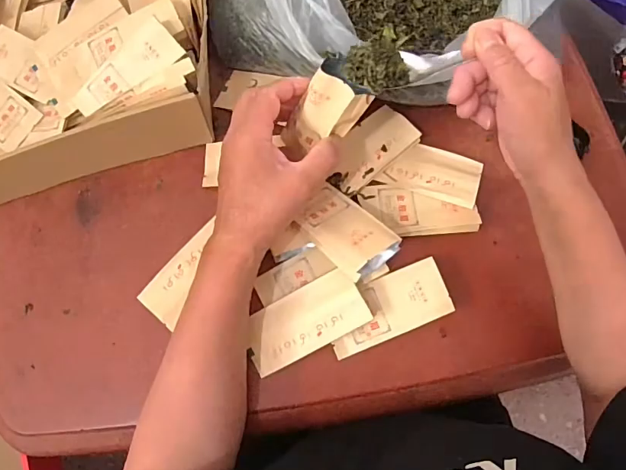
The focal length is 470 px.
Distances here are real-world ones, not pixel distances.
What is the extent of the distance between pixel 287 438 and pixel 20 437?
0.933 ft

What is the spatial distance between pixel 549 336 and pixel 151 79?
44.9 centimetres

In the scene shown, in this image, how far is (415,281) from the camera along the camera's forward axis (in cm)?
39.9

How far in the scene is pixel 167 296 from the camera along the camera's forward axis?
0.40 meters

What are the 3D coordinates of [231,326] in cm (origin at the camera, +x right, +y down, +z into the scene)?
(-6.3, 6.9, 35.3)

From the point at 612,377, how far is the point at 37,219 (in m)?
0.56

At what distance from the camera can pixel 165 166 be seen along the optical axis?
44.6 cm

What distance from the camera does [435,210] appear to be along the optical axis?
42.6cm

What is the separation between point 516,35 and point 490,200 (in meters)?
0.19

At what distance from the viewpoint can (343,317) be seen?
0.38m

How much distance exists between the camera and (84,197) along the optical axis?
1.438 ft

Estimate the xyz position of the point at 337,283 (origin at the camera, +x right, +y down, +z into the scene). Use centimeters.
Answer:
(2.0, 4.0, 38.4)

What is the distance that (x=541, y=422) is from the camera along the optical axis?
42.94 inches

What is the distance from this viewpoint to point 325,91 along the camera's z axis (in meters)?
0.34

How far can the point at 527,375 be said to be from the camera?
0.41 metres

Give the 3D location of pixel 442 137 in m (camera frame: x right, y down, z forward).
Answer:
(0.126, -0.099, 0.448)
